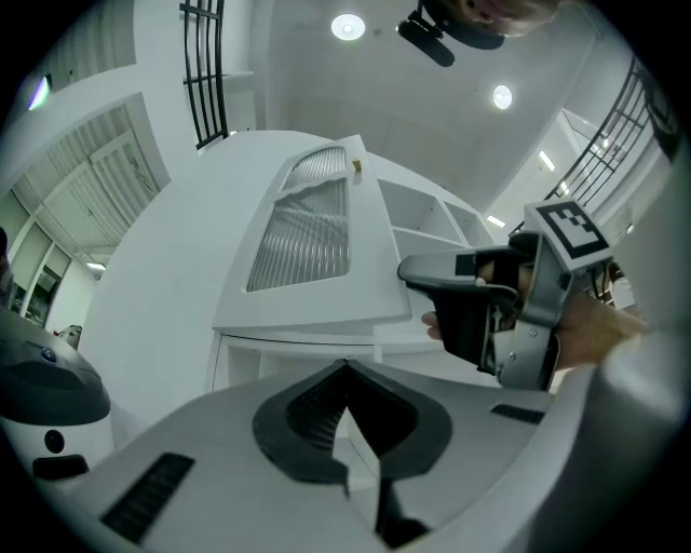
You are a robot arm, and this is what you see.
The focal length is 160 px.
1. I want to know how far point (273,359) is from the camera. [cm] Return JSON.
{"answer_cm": 42.2}
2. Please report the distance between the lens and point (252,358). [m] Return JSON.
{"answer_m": 0.338}
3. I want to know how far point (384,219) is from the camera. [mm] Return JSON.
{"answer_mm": 219}
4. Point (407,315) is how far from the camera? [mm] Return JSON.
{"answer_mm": 153}
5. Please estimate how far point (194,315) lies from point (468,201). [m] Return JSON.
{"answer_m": 5.254}
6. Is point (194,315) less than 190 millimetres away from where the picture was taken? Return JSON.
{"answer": false}
